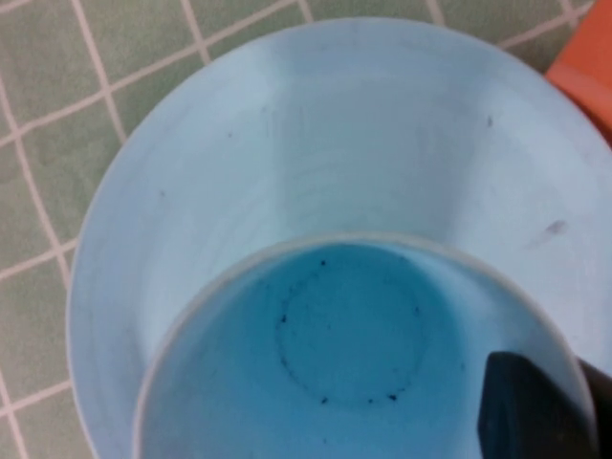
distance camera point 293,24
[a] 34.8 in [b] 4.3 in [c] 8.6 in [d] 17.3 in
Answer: [c]
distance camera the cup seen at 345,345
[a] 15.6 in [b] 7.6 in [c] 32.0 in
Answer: [b]
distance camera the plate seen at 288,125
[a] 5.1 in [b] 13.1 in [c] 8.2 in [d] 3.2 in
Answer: [c]
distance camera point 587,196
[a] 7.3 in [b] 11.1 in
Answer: [a]
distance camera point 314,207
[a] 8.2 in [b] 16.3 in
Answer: [a]
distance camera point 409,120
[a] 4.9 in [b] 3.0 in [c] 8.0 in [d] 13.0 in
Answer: [c]
